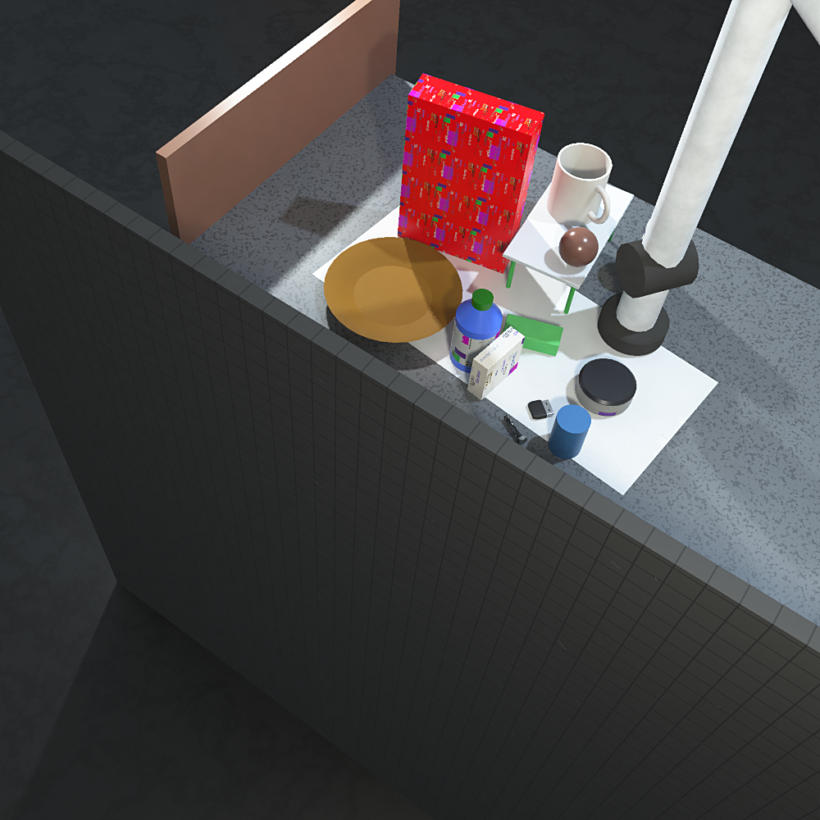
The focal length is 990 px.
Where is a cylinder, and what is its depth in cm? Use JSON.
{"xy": [569, 431], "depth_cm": 134.8}
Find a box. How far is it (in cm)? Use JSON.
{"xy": [466, 170], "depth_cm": 145.6}
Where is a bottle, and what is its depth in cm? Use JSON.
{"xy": [474, 328], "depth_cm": 139.7}
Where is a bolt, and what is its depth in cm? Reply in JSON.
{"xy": [516, 431], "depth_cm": 141.1}
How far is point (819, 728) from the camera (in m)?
0.828
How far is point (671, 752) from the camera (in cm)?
103.0
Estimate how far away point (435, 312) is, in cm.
152.7
